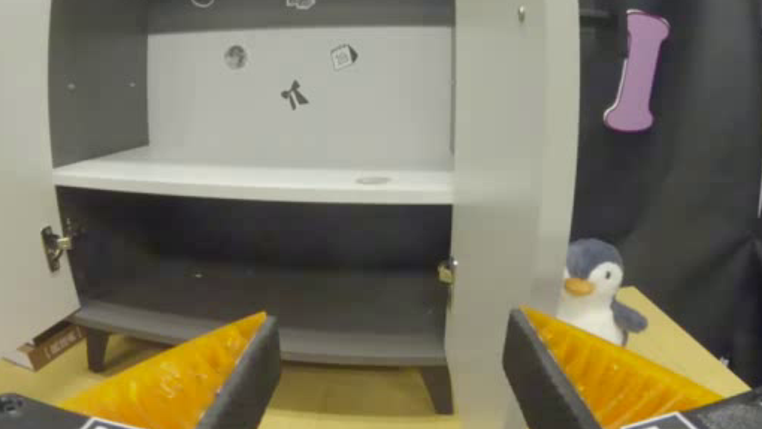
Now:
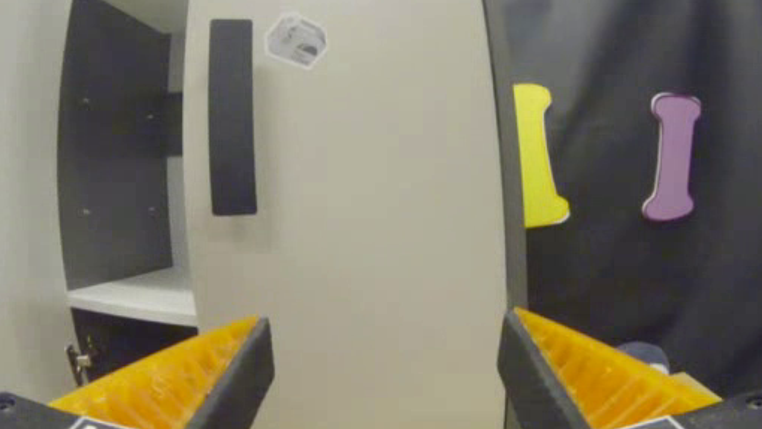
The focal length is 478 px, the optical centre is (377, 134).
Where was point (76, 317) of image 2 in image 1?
[60, 195]
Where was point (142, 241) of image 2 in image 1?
[123, 117]
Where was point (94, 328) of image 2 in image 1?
[77, 205]
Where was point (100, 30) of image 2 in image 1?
out of view
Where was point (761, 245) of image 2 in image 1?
[714, 170]
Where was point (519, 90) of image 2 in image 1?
out of view
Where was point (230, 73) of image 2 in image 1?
moved
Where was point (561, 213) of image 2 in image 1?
hidden
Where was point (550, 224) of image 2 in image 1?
hidden
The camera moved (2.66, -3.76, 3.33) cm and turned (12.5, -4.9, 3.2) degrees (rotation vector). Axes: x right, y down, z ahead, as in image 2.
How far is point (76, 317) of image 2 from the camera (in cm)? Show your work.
In image 1: (60, 195)
Lens distortion: too large to triangulate
Depth ≈ 48.0 cm
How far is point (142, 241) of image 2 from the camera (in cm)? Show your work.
In image 1: (123, 117)
Lens distortion: too large to triangulate
Depth ≈ 66.4 cm
